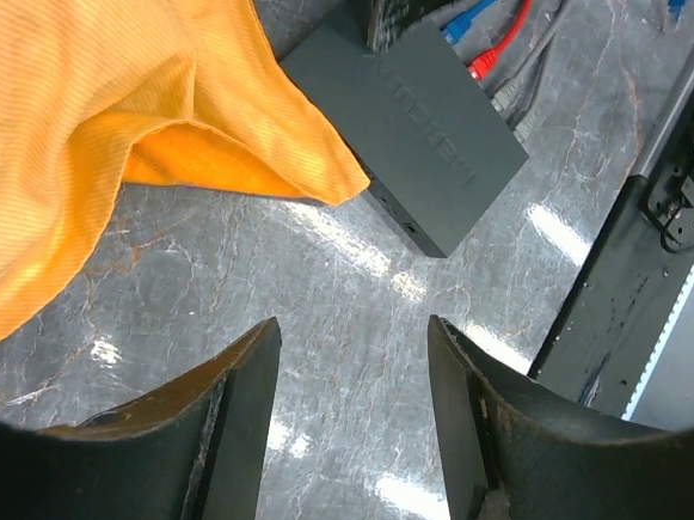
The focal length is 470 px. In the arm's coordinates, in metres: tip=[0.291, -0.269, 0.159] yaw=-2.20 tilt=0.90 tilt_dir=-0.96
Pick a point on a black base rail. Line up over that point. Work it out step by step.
Black base rail: pixel (638, 245)
Where the gripper would land: (263, 290)
Error right in the image ~ 0.341 m
Error up in the image ~ 0.028 m
Image right, in the arm's axes = (cos(yaw), sin(yaw)) = (cos(-2.20), sin(-2.20)) = (-0.589, -0.808)
Image up, in the arm's axes = (-sin(yaw), cos(yaw)) = (0.808, -0.589)
Move = error right * image right + error up * image up = 0.341 * (-0.589, -0.808) + 0.028 * (0.808, -0.589) = (-0.178, -0.292) m
Target = tip + move = (0.291, -0.269) + (-0.178, -0.292) = (0.113, -0.561) m
Distance to move = sqrt((-0.178)**2 + (-0.292)**2) = 0.342 m
Already lined up (within 0.02 m)? 0.342 >= 0.02, so no
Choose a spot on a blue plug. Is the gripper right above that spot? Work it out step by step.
Blue plug: pixel (465, 22)
Where the gripper would land: (263, 290)
Error right in the image ~ 0.135 m
Error up in the image ~ 0.180 m
Image right, in the arm's axes = (cos(yaw), sin(yaw)) = (cos(-2.20), sin(-2.20)) = (-0.589, -0.808)
Image up, in the arm's axes = (-sin(yaw), cos(yaw)) = (0.808, -0.589)
Move = error right * image right + error up * image up = 0.135 * (-0.589, -0.808) + 0.180 * (0.808, -0.589) = (0.066, -0.215) m
Target = tip + move = (0.291, -0.269) + (0.066, -0.215) = (0.357, -0.484) m
Distance to move = sqrt(0.066**2 + (-0.215)**2) = 0.225 m
Lined up (within 0.02 m)? 0.225 >= 0.02, so no
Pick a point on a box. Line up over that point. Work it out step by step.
Box: pixel (435, 124)
Where the gripper would land: (263, 290)
Error right in the image ~ 0.107 m
Error up in the image ~ 0.105 m
Image right, in the arm's axes = (cos(yaw), sin(yaw)) = (cos(-2.20), sin(-2.20)) = (-0.589, -0.808)
Image up, in the arm's axes = (-sin(yaw), cos(yaw)) = (0.808, -0.589)
Move = error right * image right + error up * image up = 0.107 * (-0.589, -0.808) + 0.105 * (0.808, -0.589) = (0.022, -0.148) m
Target = tip + move = (0.291, -0.269) + (0.022, -0.148) = (0.313, -0.417) m
Distance to move = sqrt(0.022**2 + (-0.148)**2) = 0.150 m
Already lined up (within 0.02 m)? 0.150 >= 0.02, so no
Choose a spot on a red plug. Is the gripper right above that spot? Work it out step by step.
Red plug: pixel (489, 62)
Where the gripper would land: (263, 290)
Error right in the image ~ 0.155 m
Error up in the image ~ 0.155 m
Image right, in the arm's axes = (cos(yaw), sin(yaw)) = (cos(-2.20), sin(-2.20)) = (-0.589, -0.808)
Image up, in the arm's axes = (-sin(yaw), cos(yaw)) = (0.808, -0.589)
Move = error right * image right + error up * image up = 0.155 * (-0.589, -0.808) + 0.155 * (0.808, -0.589) = (0.034, -0.217) m
Target = tip + move = (0.291, -0.269) + (0.034, -0.217) = (0.325, -0.486) m
Distance to move = sqrt(0.034**2 + (-0.217)**2) = 0.220 m
Lined up (within 0.02 m)? 0.220 >= 0.02, so no
